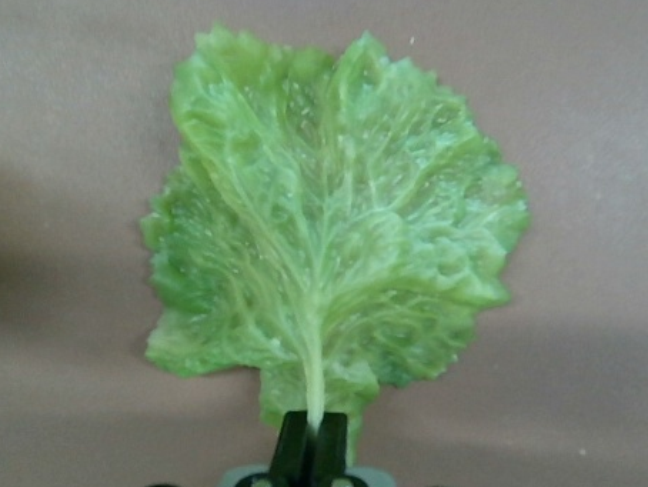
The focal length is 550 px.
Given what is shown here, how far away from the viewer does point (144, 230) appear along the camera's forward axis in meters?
0.17

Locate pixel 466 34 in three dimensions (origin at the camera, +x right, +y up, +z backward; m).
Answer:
(0.046, 0.067, -0.175)

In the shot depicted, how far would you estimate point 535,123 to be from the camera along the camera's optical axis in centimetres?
17.6

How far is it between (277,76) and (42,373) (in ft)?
0.39

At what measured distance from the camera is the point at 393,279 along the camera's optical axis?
0.15 metres

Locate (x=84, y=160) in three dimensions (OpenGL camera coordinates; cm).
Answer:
(-7.4, 2.6, -17.6)

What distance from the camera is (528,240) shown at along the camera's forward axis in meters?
0.18

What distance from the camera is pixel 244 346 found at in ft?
0.54

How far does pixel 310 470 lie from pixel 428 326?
0.177ft

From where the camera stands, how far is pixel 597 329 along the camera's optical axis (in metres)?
0.18

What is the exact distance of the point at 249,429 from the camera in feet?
0.59

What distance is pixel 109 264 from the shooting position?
0.18 m

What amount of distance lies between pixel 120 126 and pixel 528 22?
0.442 feet

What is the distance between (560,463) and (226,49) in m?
0.17

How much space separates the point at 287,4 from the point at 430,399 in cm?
13.5

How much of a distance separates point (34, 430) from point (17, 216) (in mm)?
68

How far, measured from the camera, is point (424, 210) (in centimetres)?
16.2

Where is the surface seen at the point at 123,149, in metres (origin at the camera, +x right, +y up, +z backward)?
(-0.063, 0.029, -0.176)
